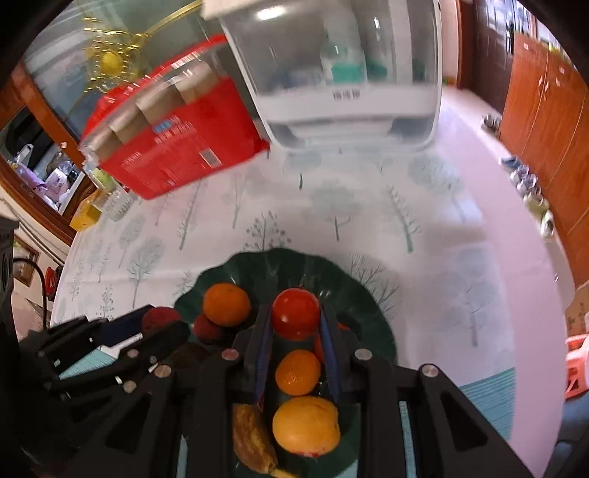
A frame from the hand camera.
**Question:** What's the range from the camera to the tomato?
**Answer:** 11.2 cm

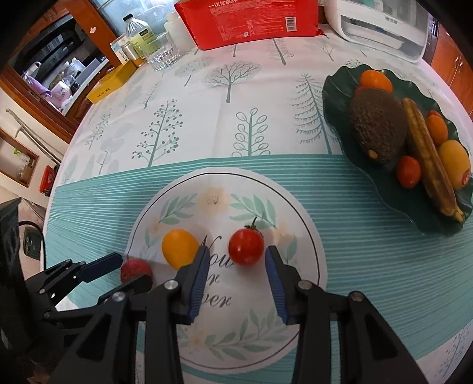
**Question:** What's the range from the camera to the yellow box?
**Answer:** 35.0 cm

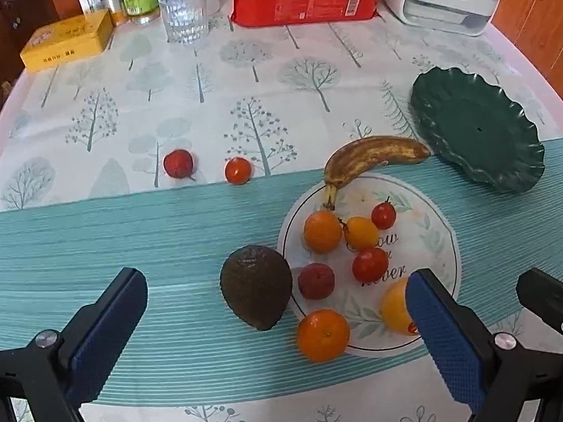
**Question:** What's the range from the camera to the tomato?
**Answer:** 34.1 cm

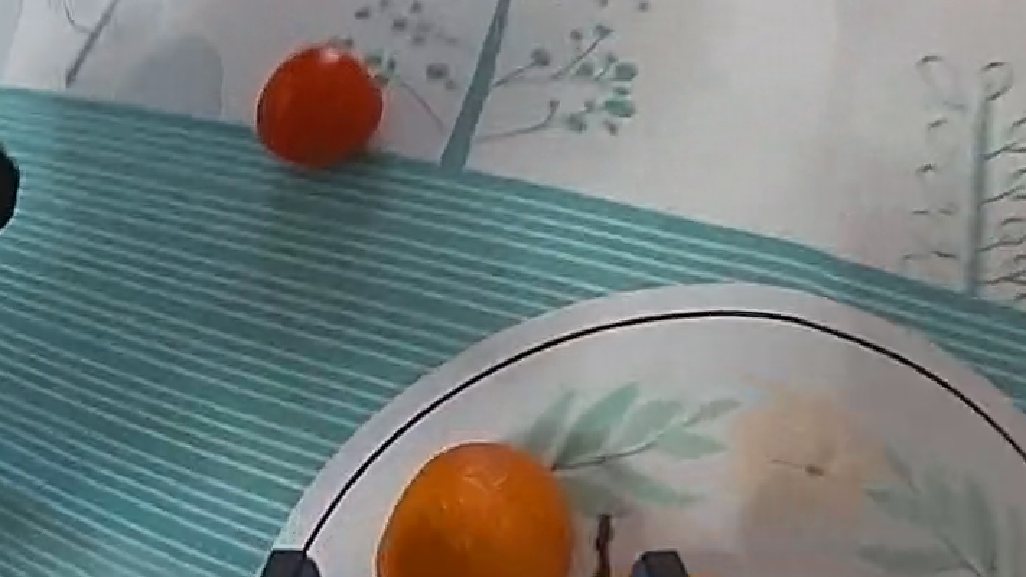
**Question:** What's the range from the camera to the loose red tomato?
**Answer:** 19.9 cm

